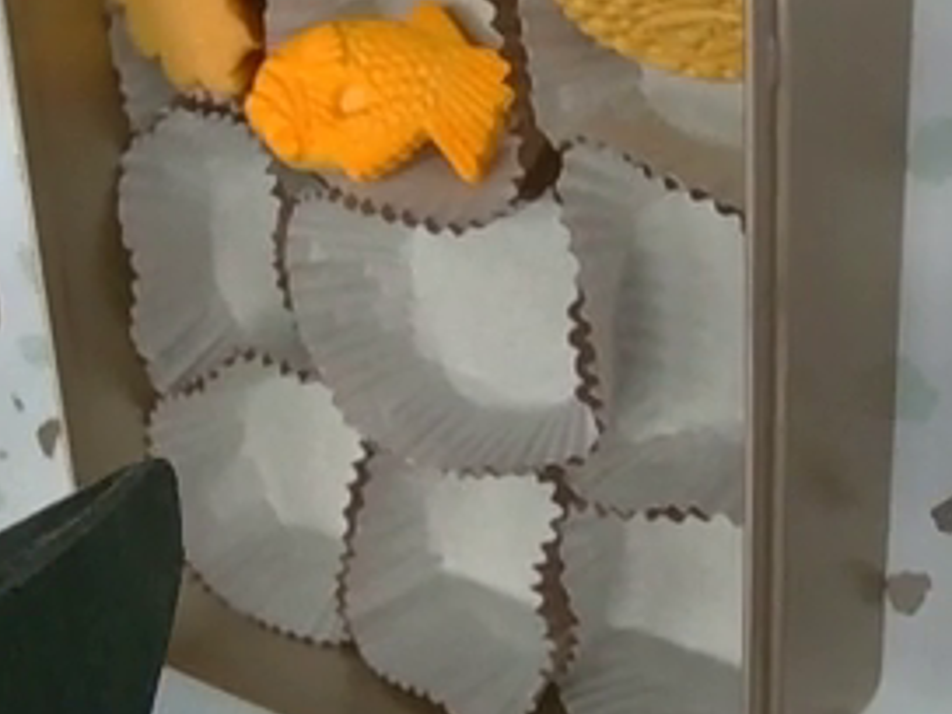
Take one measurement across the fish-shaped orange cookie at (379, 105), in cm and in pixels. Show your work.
True size ≈ 3.3 cm
Edges: (379, 19), (379, 176)
Size in pixels = 176 − 19 = 157 px
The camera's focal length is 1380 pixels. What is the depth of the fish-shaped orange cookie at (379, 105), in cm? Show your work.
Distance = focal length × true size ÷ size in pixels = 1380 × 3.3 ÷ 157 = 29.0 cm
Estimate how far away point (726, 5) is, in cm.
23.7
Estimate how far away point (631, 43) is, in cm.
26.1
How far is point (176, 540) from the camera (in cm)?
14.9
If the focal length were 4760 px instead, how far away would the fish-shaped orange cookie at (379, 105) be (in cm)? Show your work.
Distance = focal length × true size ÷ size in pixels = 4760 × 3.3 ÷ 157 = 100.1 cm
